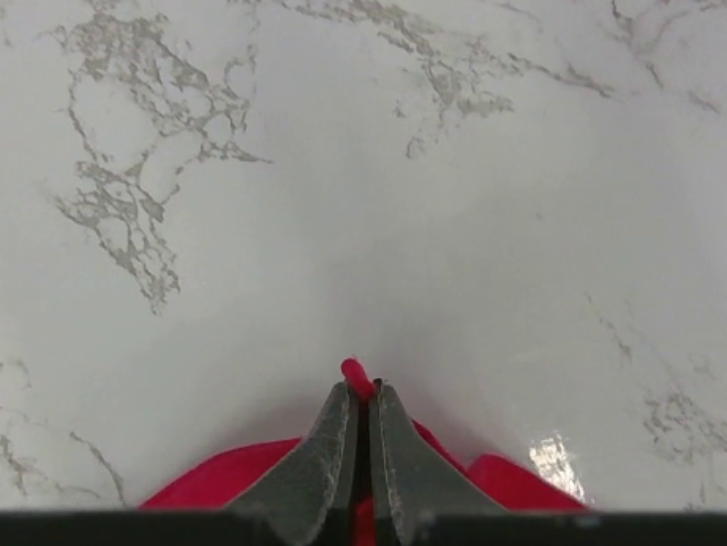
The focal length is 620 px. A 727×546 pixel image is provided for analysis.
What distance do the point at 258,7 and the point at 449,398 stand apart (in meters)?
0.130

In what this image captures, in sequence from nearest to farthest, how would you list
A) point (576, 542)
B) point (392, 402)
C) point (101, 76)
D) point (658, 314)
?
point (576, 542) < point (392, 402) < point (658, 314) < point (101, 76)

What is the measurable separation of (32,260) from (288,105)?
3.64 inches

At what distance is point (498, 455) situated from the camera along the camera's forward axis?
0.170m

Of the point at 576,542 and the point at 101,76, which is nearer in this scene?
the point at 576,542

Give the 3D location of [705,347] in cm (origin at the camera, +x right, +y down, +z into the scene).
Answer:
(9.4, 2.0, 16.7)

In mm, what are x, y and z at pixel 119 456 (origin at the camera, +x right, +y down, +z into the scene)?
(-73, 55, 183)

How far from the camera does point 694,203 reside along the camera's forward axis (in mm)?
171

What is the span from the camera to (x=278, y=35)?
0.625 ft

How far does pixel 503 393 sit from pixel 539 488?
0.027 m

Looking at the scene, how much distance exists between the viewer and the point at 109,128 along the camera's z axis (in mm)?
194

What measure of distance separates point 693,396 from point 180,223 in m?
0.155

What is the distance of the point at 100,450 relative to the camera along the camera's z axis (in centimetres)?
18.3

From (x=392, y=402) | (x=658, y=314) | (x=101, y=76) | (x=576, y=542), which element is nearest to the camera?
(x=576, y=542)

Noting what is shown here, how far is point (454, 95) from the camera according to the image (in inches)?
7.18

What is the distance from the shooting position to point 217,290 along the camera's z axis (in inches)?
7.26

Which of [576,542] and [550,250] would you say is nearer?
[576,542]

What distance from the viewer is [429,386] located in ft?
0.572

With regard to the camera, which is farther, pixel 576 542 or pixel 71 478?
pixel 71 478

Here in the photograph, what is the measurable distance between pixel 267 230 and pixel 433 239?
4.9 cm

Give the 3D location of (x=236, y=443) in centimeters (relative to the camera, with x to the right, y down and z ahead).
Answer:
(-3.7, 5.0, 17.9)

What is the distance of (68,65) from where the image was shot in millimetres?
198

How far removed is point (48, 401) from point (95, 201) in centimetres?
6.3
